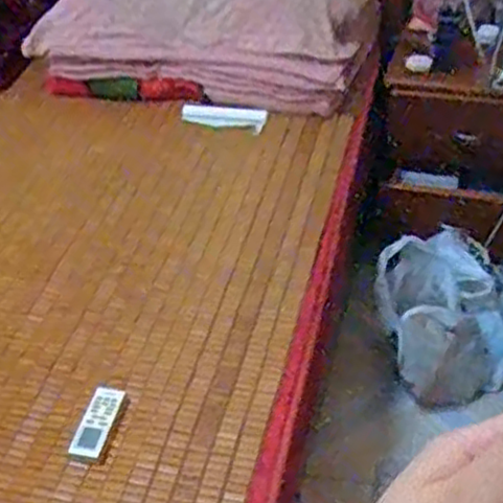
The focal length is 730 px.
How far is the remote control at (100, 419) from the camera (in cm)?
106.8
